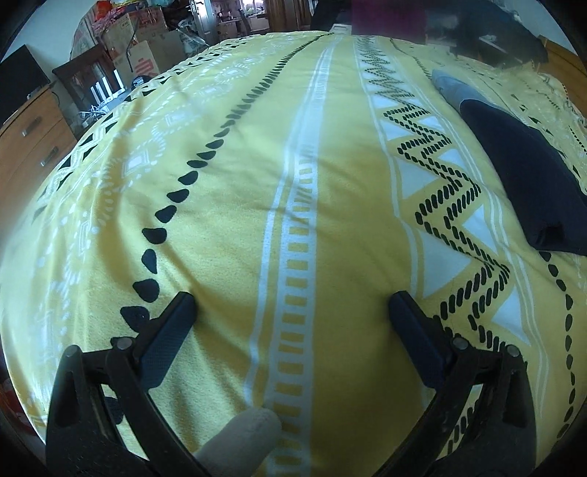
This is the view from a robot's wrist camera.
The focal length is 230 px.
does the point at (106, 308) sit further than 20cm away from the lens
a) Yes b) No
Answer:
b
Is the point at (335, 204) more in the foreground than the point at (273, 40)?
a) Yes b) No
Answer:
a
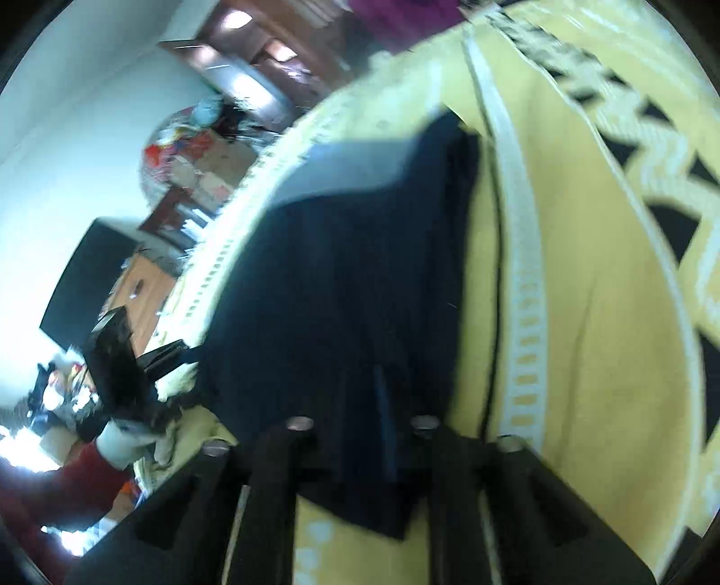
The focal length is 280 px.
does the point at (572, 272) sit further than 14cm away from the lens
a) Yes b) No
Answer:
b
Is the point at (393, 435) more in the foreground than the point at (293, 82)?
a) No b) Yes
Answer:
b
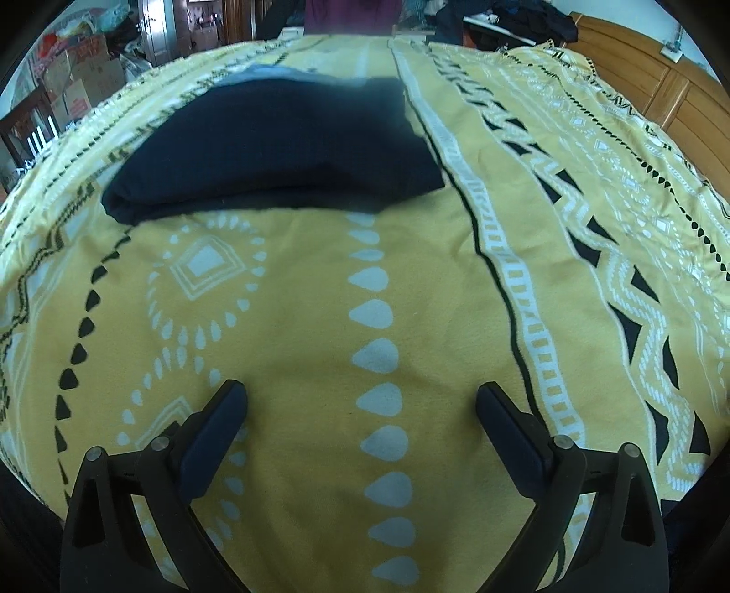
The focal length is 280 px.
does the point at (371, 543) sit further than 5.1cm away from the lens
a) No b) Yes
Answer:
b
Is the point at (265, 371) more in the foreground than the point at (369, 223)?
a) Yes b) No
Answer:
a
